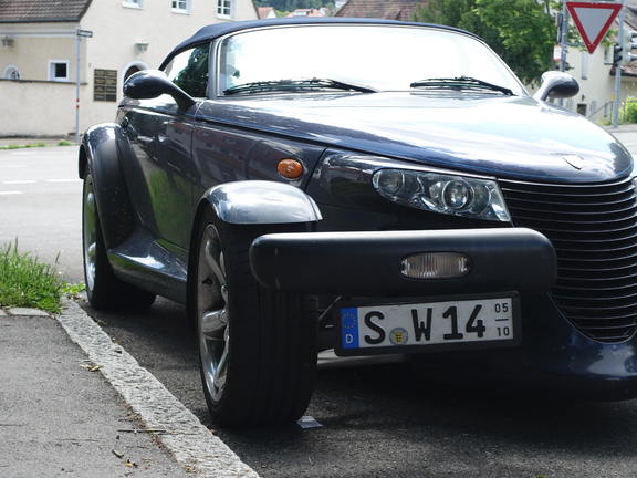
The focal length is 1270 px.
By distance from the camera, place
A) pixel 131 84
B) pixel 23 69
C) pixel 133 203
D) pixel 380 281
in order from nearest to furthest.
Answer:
pixel 380 281, pixel 131 84, pixel 133 203, pixel 23 69

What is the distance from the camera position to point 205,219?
4473 mm

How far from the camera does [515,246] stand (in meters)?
3.85

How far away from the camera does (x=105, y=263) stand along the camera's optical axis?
6920mm

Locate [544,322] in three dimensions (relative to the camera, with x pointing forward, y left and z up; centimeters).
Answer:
(419, -75, -28)

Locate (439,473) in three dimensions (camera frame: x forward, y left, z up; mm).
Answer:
(3837, -366, -707)

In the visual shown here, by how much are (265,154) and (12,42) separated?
43354 mm

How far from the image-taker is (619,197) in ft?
14.2

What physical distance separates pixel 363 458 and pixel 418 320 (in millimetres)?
472

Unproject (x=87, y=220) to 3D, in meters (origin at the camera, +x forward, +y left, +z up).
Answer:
(7.38, 1.34, 0.11)

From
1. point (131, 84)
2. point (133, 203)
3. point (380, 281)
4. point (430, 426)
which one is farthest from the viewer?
point (133, 203)

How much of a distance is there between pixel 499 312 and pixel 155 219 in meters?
2.53

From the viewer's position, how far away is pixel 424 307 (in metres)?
3.96

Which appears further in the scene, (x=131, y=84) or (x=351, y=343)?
(x=131, y=84)

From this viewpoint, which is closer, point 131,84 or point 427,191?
point 427,191

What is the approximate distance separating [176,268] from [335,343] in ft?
6.21

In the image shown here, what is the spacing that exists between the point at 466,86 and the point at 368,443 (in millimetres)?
2014

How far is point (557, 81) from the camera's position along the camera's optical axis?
6.12 m

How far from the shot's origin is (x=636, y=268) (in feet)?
14.3

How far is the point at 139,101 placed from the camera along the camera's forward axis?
21.6ft

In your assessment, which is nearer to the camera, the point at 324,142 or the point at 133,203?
the point at 324,142

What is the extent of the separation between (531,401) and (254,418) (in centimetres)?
120

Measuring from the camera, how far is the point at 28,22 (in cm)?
4526
